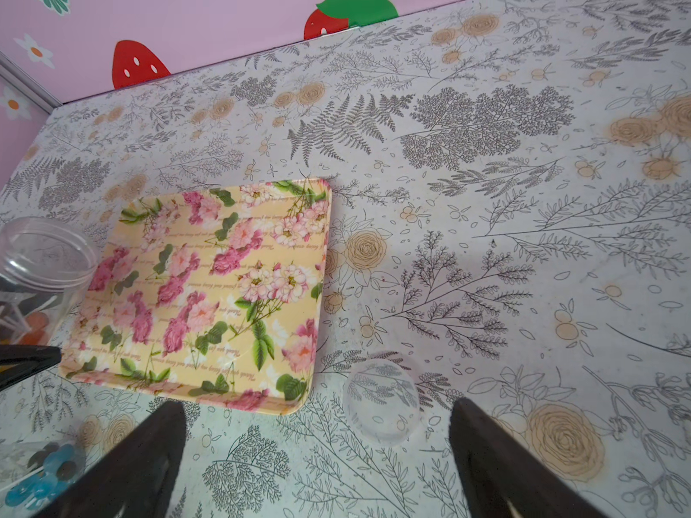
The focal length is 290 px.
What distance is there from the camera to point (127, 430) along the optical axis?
0.854 feet

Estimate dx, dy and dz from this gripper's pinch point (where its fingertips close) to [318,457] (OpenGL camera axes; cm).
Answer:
(-1.1, -9.1, -12.6)

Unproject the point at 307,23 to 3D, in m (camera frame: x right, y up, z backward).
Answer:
(-0.064, 0.359, -0.464)

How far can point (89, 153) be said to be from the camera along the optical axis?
18.67 inches

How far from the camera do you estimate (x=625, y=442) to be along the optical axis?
0.641ft

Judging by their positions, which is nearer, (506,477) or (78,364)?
(506,477)

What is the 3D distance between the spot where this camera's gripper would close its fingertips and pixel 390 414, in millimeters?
147

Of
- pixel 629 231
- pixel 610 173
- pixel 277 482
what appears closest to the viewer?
pixel 277 482

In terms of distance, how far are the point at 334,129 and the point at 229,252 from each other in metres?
0.188

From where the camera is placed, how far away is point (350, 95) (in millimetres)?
374

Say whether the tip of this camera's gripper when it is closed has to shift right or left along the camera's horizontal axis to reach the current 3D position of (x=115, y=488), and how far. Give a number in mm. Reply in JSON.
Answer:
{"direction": "left", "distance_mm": 41}

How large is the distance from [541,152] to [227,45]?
1.713 ft

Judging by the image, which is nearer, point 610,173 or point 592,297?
point 592,297

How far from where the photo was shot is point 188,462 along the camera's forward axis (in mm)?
238

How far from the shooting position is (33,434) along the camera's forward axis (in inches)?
10.99

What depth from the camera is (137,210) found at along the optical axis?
0.371 metres

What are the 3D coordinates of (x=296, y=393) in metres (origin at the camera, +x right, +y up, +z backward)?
(-0.042, -0.104, -0.240)

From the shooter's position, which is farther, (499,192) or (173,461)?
(499,192)

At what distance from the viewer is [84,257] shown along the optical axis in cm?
20.2

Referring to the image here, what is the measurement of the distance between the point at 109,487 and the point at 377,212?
26.6 cm

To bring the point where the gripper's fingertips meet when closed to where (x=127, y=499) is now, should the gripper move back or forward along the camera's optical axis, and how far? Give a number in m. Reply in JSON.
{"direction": "back", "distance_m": 0.031}

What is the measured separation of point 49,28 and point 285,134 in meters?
0.549

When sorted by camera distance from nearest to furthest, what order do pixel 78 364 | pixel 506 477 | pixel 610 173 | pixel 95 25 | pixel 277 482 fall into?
pixel 506 477
pixel 277 482
pixel 610 173
pixel 78 364
pixel 95 25

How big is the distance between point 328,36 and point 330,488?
530 mm

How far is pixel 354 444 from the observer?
22.1 cm

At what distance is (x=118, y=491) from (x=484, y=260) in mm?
260

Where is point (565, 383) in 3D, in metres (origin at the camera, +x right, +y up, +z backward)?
(0.146, -0.077, -0.212)
